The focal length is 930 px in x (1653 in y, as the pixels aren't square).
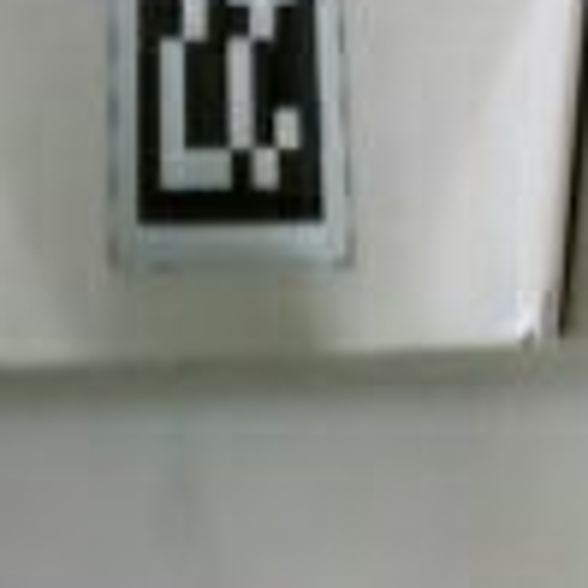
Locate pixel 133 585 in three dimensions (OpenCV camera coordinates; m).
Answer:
(-0.014, 0.014, 0.078)

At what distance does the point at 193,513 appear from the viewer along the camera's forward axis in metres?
0.078

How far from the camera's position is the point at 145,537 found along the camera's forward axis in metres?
0.078

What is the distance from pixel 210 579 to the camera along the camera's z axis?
3.11 inches

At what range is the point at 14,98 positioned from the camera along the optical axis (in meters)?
0.107

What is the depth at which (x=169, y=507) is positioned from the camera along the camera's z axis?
3.05 inches

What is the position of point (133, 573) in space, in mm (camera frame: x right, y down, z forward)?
(-14, 13, 78)

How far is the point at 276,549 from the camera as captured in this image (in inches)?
3.13

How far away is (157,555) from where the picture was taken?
78 mm

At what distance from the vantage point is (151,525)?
78 mm

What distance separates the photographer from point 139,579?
0.256ft
